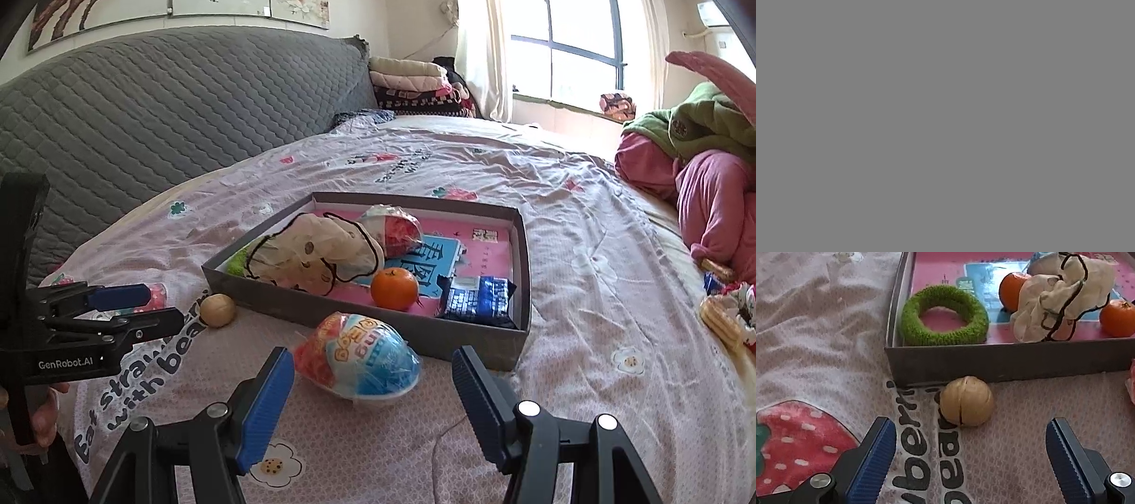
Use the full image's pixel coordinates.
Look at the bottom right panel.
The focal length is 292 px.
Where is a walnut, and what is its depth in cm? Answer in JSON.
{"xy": [968, 402], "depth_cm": 16.8}
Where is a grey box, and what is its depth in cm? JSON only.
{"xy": [1026, 361], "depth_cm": 19.9}
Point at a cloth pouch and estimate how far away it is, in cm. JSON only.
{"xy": [1066, 297], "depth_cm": 16.2}
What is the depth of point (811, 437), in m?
0.153
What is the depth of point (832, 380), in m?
0.197
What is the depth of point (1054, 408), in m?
0.192
